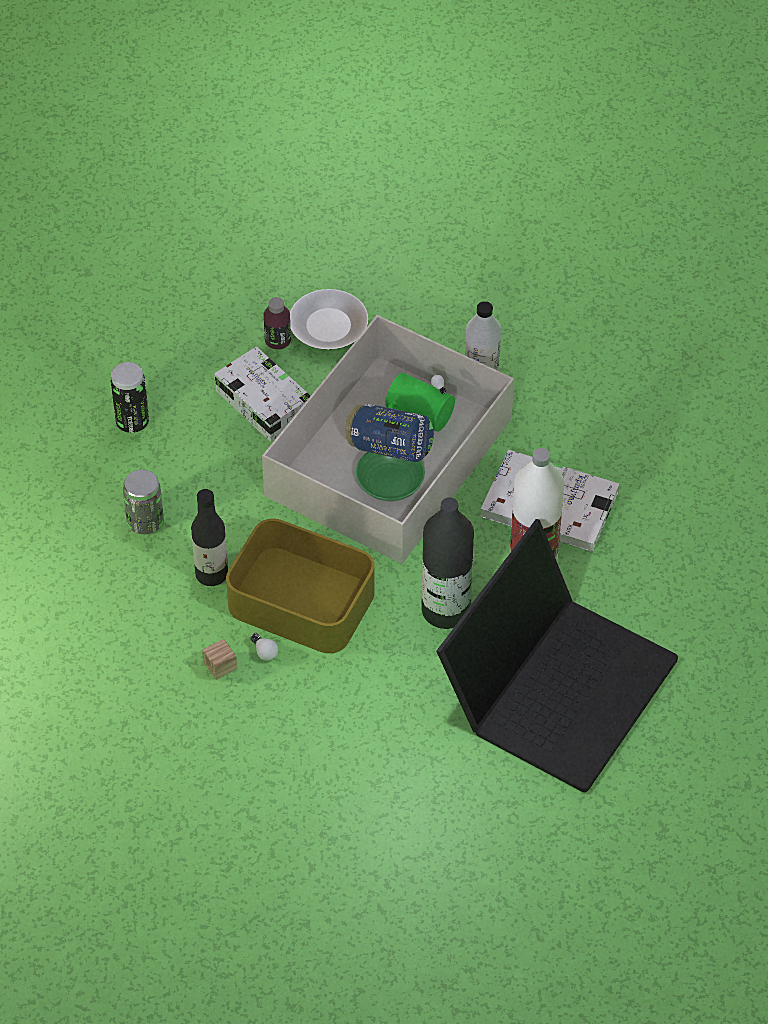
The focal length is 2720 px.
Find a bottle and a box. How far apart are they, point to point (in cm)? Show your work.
Bottle: at (538, 499), depth ≈ 475.5 cm
Box: at (260, 392), depth ≈ 513.9 cm
Offset in the image plane ≈ 54.2 cm
Depth offset = 513.9 − 475.5 = 38.4 cm
Straight-line distance = √(offset in the image plane² + depth offset²) = √(54.2² + 38.4²) = 66.4 cm
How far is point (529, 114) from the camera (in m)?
5.659
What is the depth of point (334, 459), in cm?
510.6
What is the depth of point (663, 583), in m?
4.939
